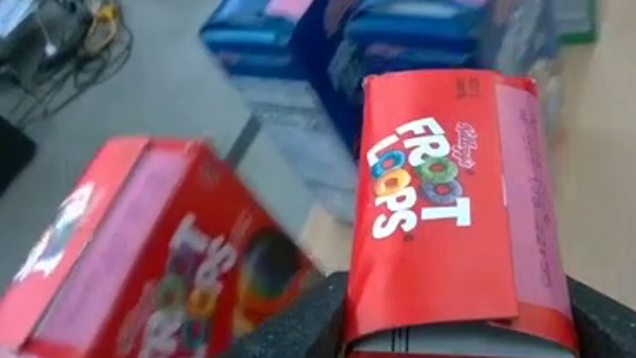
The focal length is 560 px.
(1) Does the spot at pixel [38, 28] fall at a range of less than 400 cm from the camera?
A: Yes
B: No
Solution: A
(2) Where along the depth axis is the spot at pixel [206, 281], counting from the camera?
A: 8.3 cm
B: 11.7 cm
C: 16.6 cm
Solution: C
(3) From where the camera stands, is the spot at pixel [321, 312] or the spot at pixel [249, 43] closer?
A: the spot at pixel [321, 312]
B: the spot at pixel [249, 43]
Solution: A
